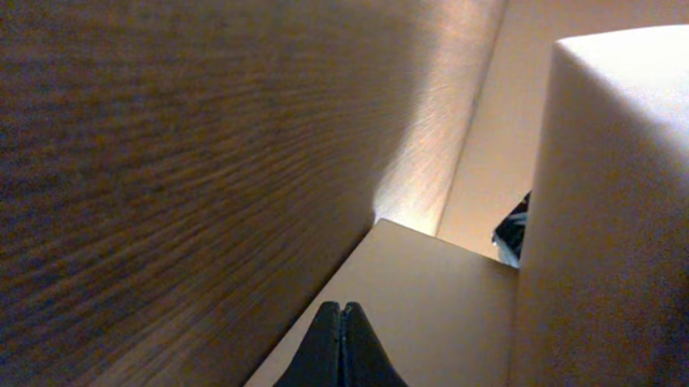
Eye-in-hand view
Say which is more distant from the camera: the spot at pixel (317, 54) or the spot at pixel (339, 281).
The spot at pixel (339, 281)
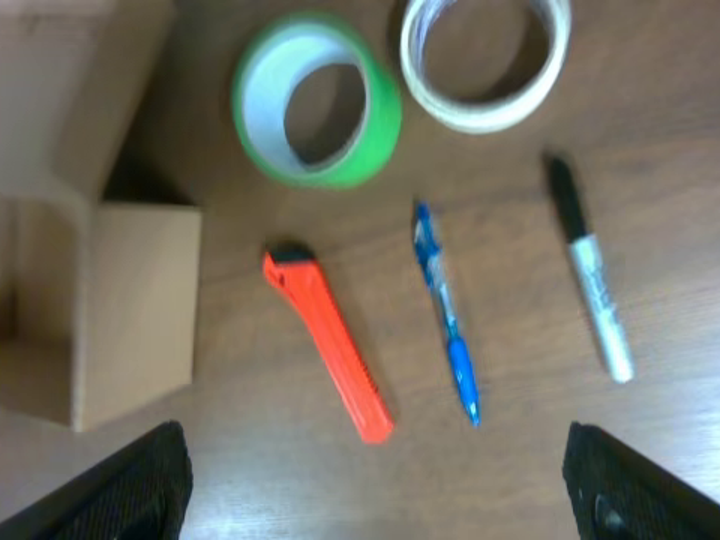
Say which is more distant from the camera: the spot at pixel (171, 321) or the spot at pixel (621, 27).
The spot at pixel (171, 321)
